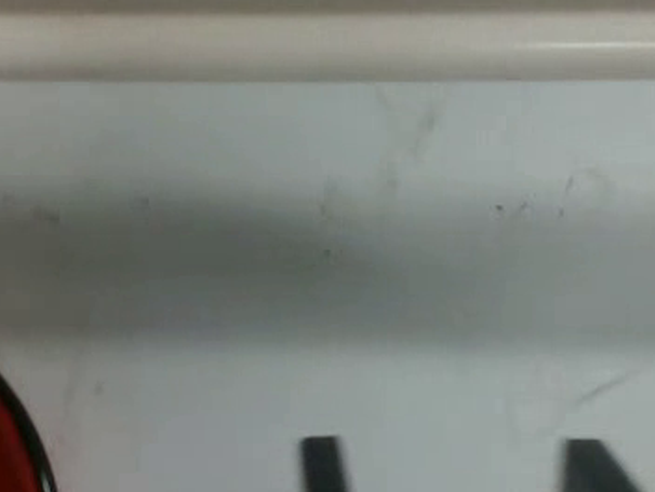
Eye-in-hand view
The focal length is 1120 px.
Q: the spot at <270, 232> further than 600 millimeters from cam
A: No
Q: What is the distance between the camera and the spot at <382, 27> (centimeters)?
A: Around 22.3 centimeters
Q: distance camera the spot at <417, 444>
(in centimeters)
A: Around 33.4 centimeters
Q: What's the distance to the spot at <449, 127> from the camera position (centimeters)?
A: Around 35.3 centimeters
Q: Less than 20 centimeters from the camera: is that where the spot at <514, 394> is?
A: No
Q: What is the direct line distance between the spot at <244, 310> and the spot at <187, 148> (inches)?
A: Around 2.2 inches
